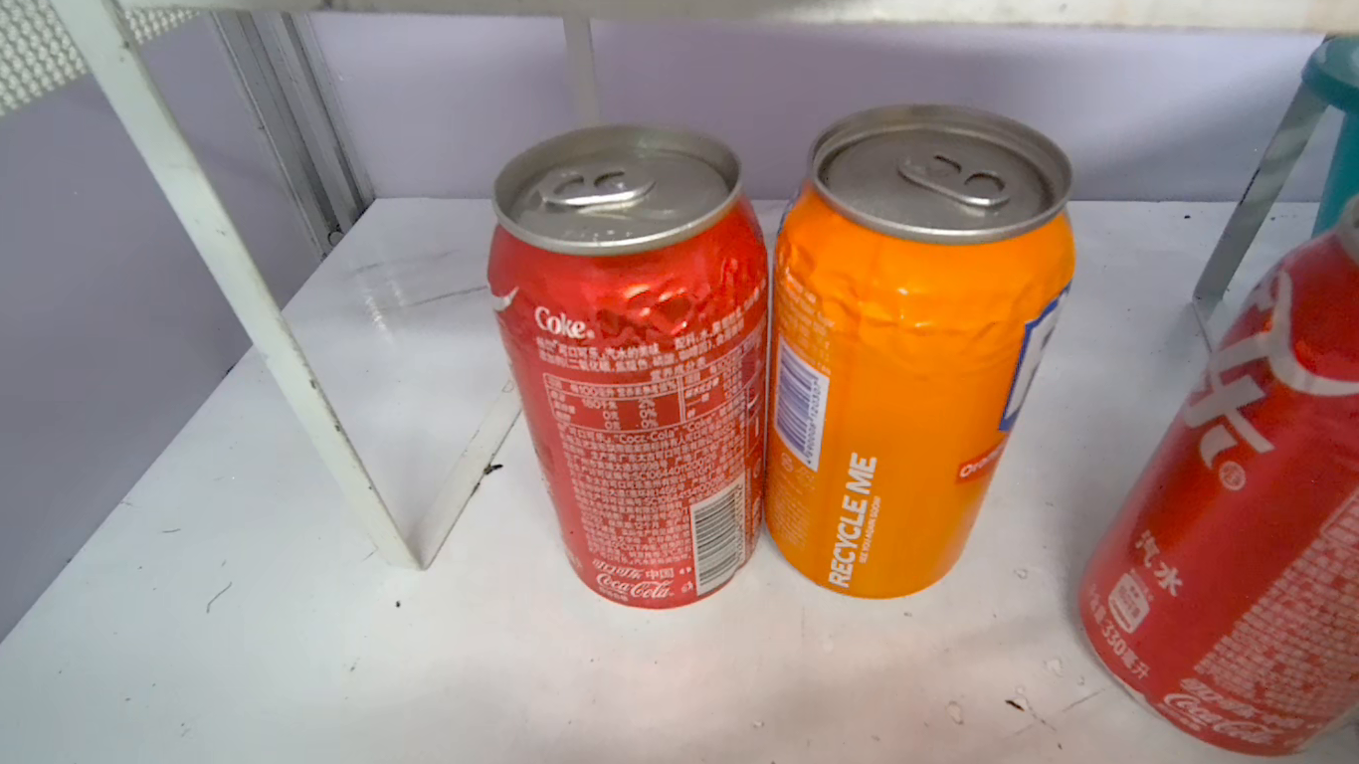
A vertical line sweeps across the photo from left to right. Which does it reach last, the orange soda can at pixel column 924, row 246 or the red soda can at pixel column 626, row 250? the orange soda can
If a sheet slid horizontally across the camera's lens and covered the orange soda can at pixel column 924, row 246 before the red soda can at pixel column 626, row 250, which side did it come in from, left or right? right
